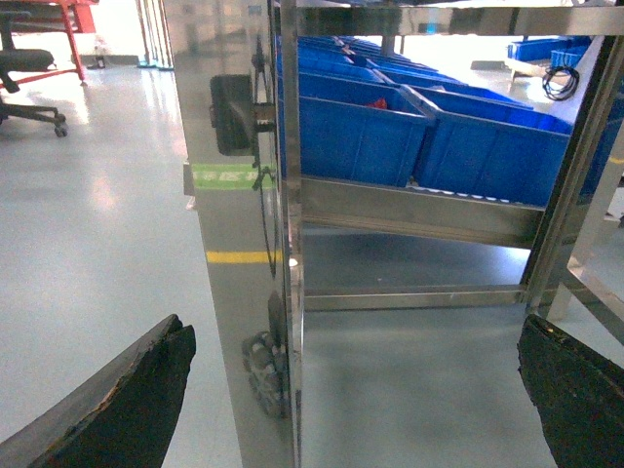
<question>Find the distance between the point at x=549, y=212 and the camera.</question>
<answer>That's 0.829 m.</answer>
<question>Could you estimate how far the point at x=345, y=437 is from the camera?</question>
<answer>Around 0.674 m.</answer>
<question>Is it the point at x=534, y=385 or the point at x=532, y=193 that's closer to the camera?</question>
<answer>Pretty sure it's the point at x=534, y=385.</answer>
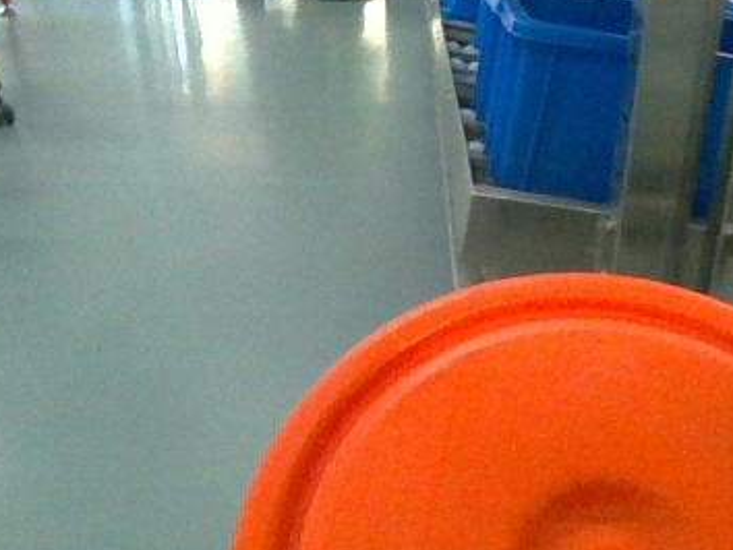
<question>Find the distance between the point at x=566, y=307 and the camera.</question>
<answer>That's 0.067 m.</answer>
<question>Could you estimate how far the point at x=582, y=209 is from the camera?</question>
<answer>Around 0.788 m.</answer>
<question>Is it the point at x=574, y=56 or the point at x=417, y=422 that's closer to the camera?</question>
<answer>Pretty sure it's the point at x=417, y=422.</answer>
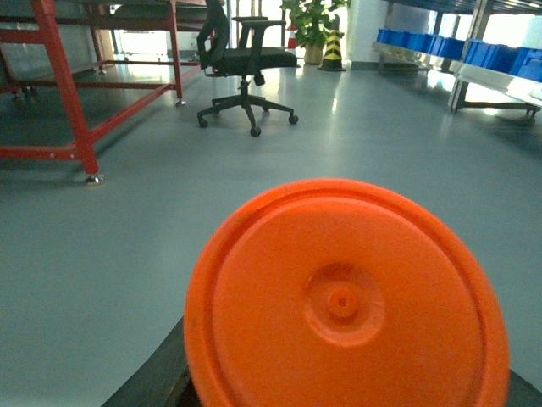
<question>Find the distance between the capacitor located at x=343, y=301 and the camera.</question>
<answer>That's 0.065 m.</answer>
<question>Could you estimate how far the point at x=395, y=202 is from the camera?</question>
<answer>Around 0.066 m.</answer>
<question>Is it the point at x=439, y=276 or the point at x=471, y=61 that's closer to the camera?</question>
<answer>Pretty sure it's the point at x=439, y=276.</answer>
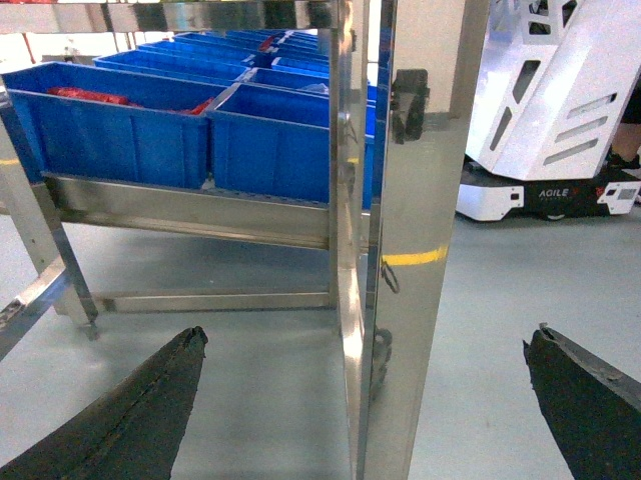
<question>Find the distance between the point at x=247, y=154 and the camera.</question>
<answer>That's 0.862 m.</answer>
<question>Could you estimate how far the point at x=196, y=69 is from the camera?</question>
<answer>Around 1.439 m.</answer>
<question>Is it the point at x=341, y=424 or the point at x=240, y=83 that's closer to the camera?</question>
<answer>Pretty sure it's the point at x=341, y=424.</answer>
